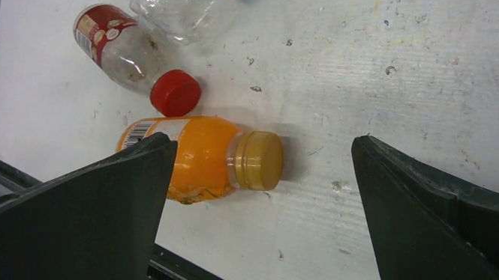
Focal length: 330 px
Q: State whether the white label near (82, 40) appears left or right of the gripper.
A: Left
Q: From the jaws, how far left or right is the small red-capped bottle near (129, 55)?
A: 11.8 cm to the left
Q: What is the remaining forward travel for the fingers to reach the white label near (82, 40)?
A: 16.1 cm
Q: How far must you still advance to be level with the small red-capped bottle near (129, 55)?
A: 12.8 cm
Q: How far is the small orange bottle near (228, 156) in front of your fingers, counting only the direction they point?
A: 2.7 cm
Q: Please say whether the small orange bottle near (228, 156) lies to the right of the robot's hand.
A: No
